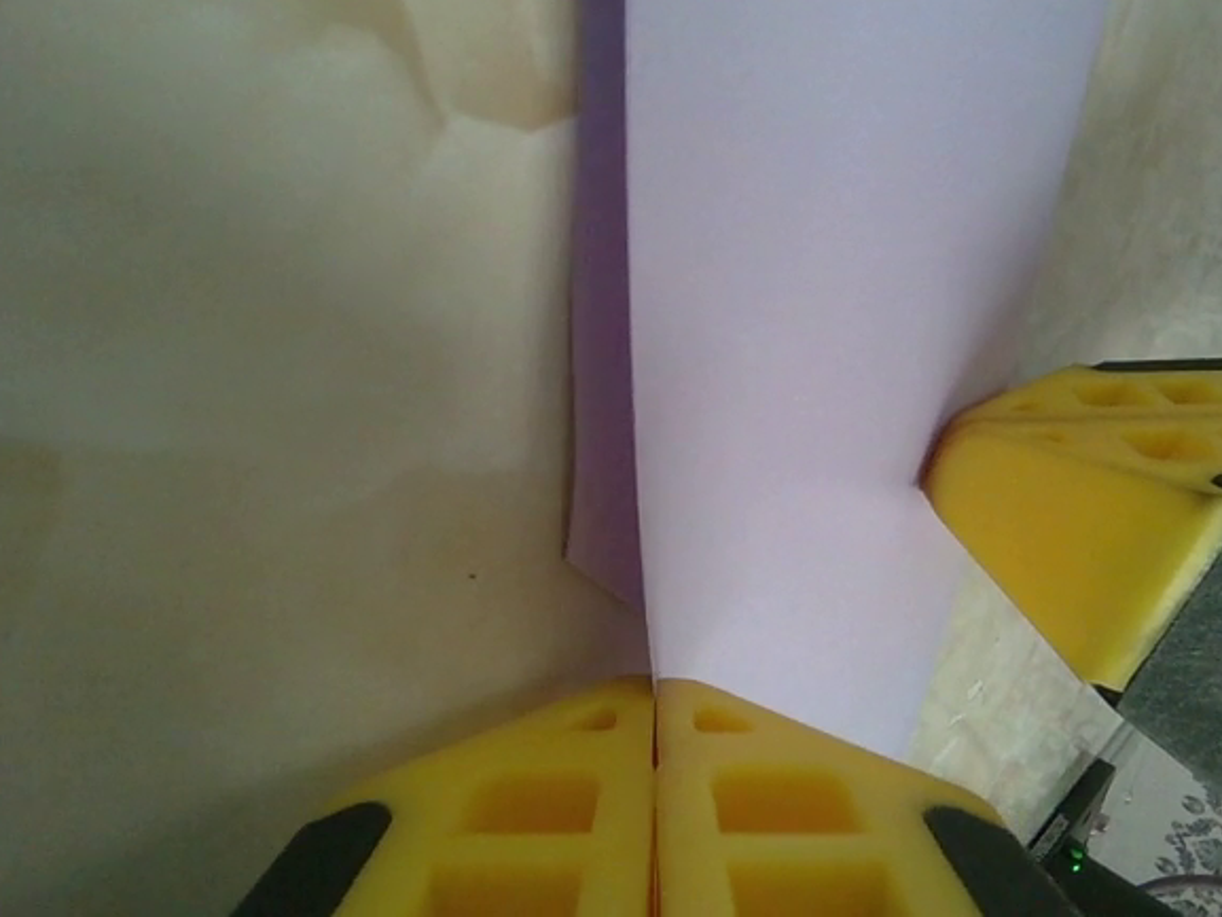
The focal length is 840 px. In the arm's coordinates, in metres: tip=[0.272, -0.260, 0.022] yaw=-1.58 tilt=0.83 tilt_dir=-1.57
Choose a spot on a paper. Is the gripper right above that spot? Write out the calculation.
Paper: at (858, 70)
Where the gripper would land: (604, 684)
Offset right in the image: about 0.038 m
Offset up in the image: about 0.066 m
Image right, in the arm's axes = (cos(yaw), sin(yaw)) = (cos(-1.58), sin(-1.58)) = (-0.009, -1.000)
Image up, in the arm's axes = (-sin(yaw), cos(yaw)) = (1.000, -0.009)
Move = offset right * image right + offset up * image up = 0.038 * (-0.009, -1.000) + 0.066 * (1.000, -0.009) = (0.066, -0.039) m
Goal = tip + move = (0.272, -0.260) + (0.066, -0.039) = (0.338, -0.299) m
Distance to move = sqrt(0.066^2 + (-0.039)^2) = 0.077 m
Lined up (within 0.02 m)? 0.077 >= 0.02, so no
